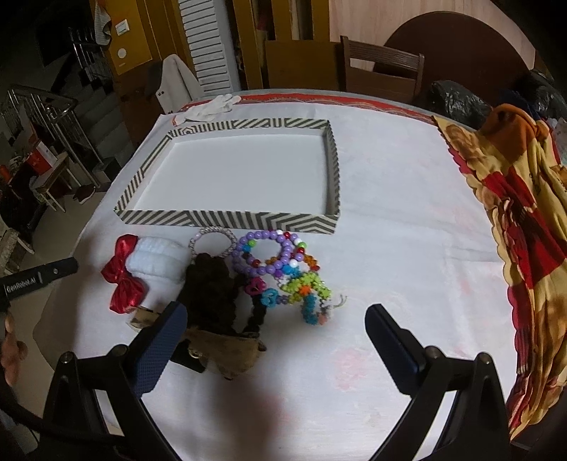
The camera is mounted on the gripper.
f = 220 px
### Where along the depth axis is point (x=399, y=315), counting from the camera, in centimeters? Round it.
The camera is 20cm from point (x=399, y=315).

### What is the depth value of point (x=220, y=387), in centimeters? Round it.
Roughly 18cm.

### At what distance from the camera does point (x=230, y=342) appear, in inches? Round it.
About 6in from the camera.

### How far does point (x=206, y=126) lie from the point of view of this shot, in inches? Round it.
Estimated at 15in.

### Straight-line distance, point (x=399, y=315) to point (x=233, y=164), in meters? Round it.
It's about 0.33m.

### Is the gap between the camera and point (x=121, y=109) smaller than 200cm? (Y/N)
Y.

